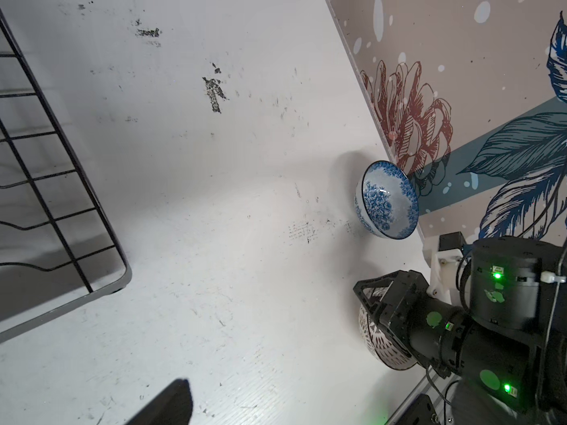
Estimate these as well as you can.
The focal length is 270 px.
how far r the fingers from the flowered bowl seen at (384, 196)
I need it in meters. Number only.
0.402
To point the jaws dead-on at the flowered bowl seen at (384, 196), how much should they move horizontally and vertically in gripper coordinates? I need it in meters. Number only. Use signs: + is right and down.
[0.116, 0.065]
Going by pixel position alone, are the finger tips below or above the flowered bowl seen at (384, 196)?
below
